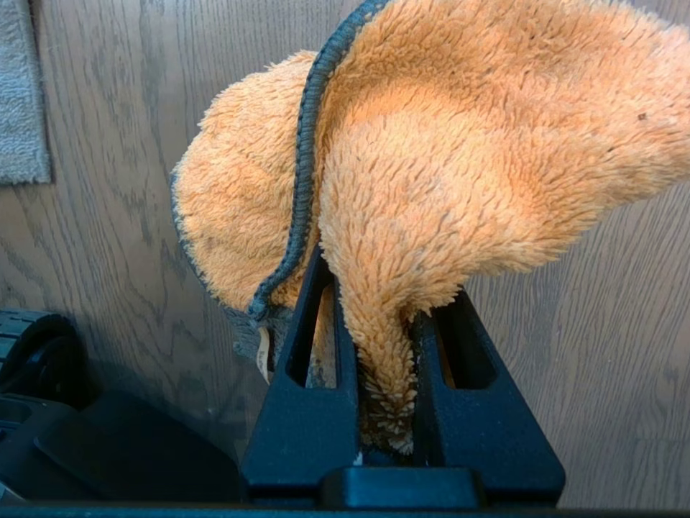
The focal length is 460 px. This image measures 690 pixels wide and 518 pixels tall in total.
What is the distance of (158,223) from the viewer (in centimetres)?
47.9

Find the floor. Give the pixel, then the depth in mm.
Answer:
[667, 360], 520 mm

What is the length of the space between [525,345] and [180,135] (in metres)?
0.433

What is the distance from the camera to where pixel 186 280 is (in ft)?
1.633

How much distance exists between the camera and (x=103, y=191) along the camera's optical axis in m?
0.470

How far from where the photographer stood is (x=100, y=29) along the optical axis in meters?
0.422

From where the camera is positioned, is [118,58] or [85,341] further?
[85,341]

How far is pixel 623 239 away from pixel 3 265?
0.663 meters

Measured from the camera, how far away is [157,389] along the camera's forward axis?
542 millimetres

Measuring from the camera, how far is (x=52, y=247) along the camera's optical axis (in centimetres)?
49.1

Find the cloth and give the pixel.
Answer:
[451, 157]

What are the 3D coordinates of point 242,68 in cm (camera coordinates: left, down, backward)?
(9.7, -17.8, -43.0)

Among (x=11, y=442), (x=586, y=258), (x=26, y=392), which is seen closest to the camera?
(x=11, y=442)

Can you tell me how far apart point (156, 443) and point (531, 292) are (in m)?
0.419

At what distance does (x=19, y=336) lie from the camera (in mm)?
424

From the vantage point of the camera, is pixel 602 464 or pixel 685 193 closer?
pixel 685 193

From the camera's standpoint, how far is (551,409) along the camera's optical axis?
551mm

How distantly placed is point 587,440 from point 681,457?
0.380 feet

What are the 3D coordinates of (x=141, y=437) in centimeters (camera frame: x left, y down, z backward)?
(19.8, 17.3, -44.4)
